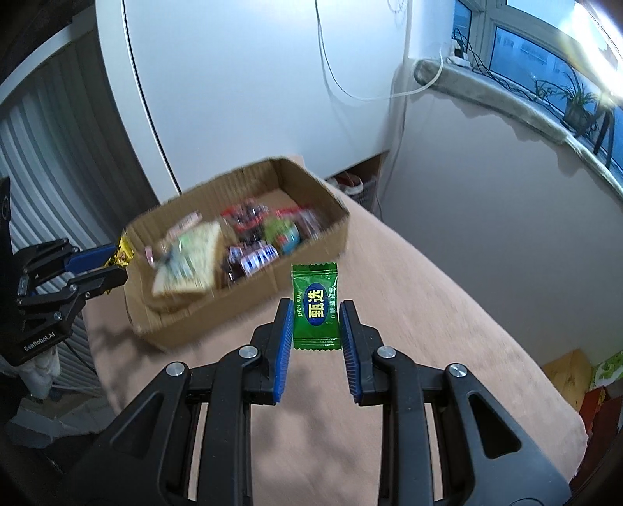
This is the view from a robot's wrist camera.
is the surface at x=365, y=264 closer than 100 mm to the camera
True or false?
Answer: false
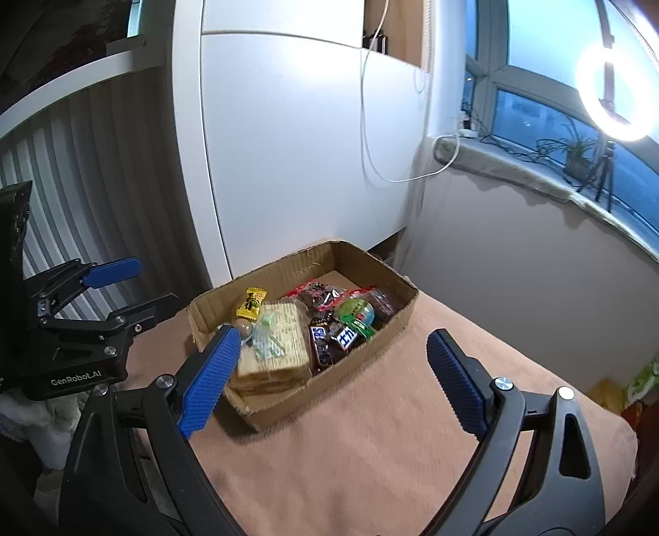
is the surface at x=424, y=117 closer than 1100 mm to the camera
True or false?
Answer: true
